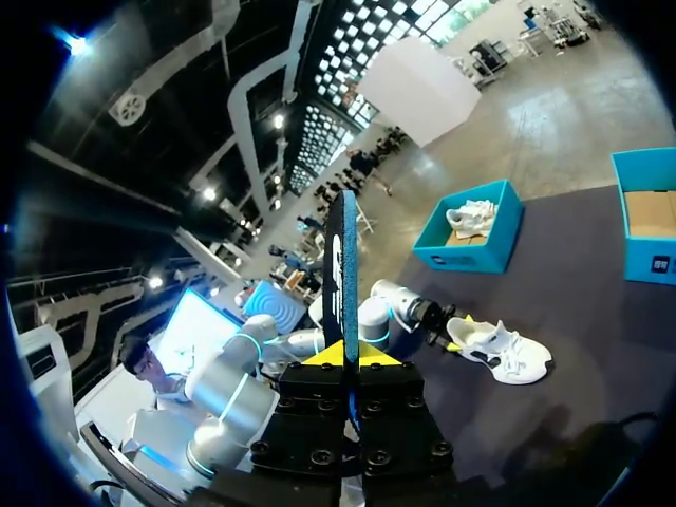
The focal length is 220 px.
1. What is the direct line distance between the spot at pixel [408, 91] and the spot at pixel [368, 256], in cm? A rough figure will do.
435 centimetres
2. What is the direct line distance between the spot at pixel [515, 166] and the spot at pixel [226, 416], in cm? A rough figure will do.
300 centimetres
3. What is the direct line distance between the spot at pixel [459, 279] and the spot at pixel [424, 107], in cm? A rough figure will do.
563 centimetres
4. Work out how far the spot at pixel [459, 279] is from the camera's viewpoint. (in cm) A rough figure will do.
74 centimetres
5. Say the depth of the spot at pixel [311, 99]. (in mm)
6247 millimetres
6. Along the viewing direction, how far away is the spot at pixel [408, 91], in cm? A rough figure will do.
431 centimetres
